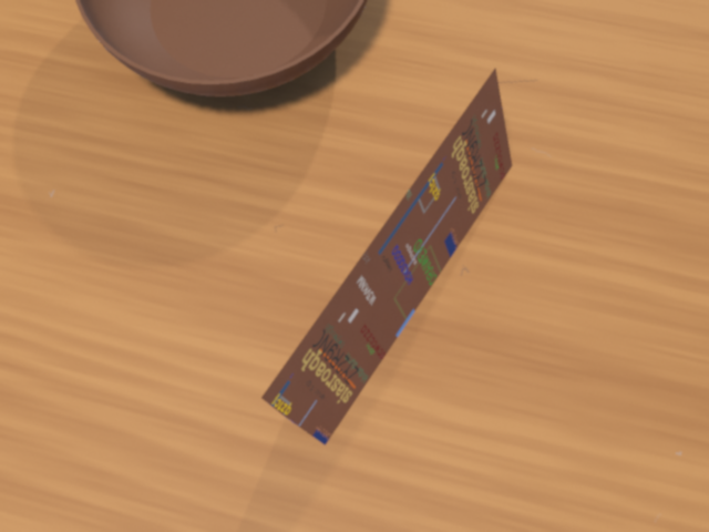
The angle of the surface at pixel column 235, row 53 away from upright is 90°.
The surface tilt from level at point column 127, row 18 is 40°.
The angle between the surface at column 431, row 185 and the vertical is 18°.
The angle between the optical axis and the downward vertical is 18°.
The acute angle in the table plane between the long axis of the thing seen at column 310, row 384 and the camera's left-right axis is 56°.
